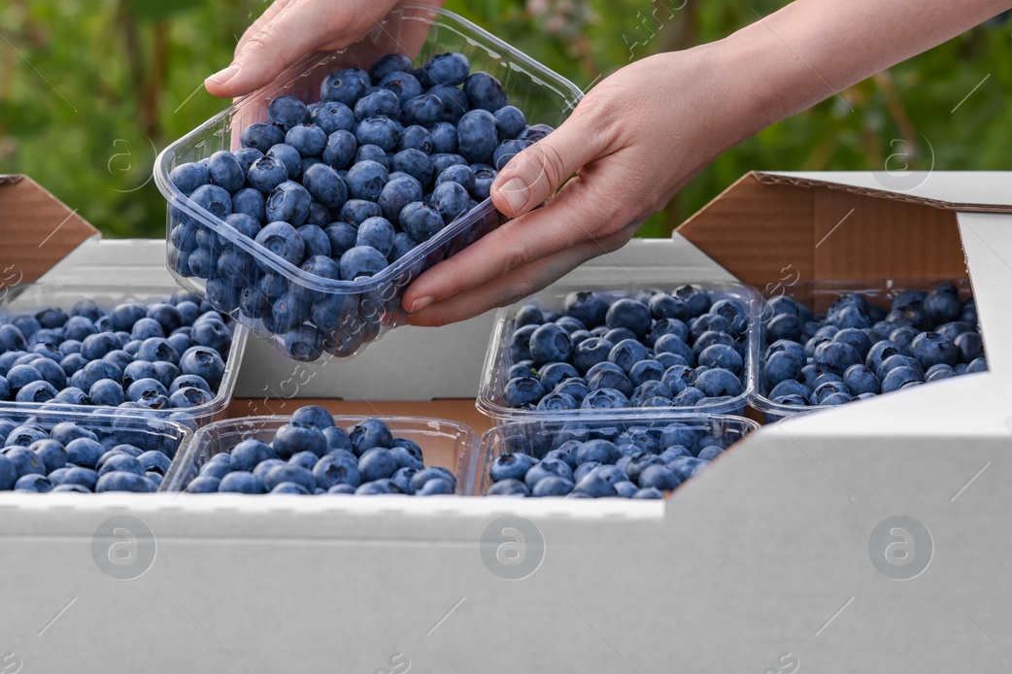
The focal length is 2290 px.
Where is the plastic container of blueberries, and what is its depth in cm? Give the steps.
Position in the image: (303, 80)
Edge pixels: (222, 310), (505, 43)
Span in the image = sqrt((505 - 222)^2 + (310 - 43)^2) = 389 px
Physical span: about 16.0 cm
Distance from the camera = focal length * physical span / span in the image = 2290 * 16.0 / 389 = 94.2 cm
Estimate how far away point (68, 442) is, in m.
0.860
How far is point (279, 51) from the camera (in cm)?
93.5
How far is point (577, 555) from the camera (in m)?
0.741
